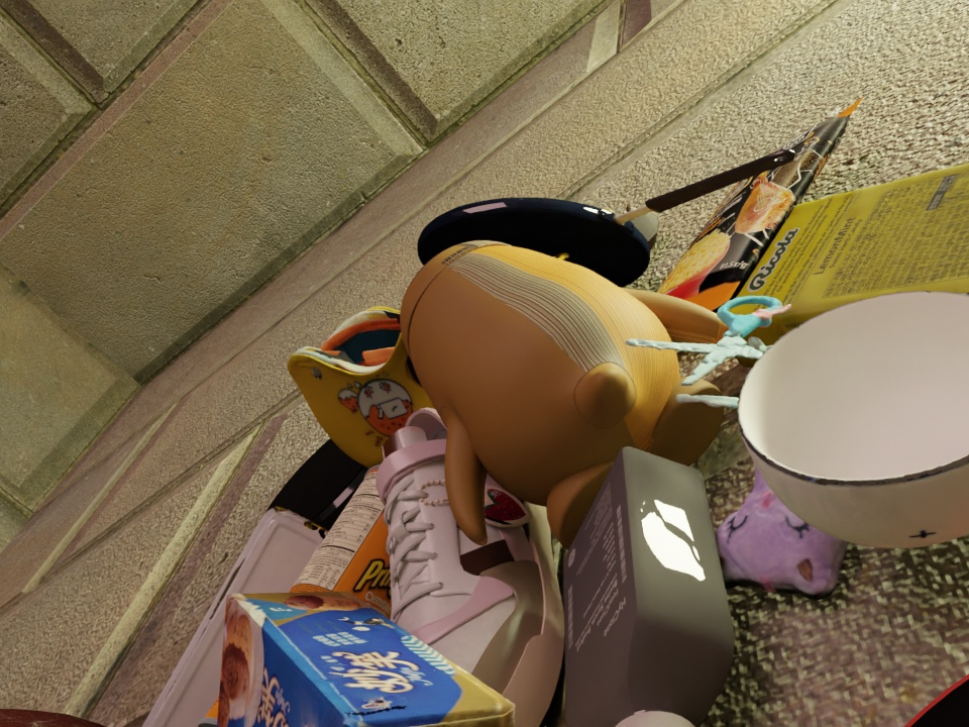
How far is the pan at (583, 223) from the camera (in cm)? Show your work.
Opposite edges: (423, 228), (785, 164)
Physical span ≈ 29.3 cm
Apparent span = sqrt((785 - 423)^2 + (228 - 164)^2) = 368 px
Focal length ≈ 930 px
Distance from the camera = focal length * physical span / apparent span = 930 * 29.3 / 368 = 74.0 cm
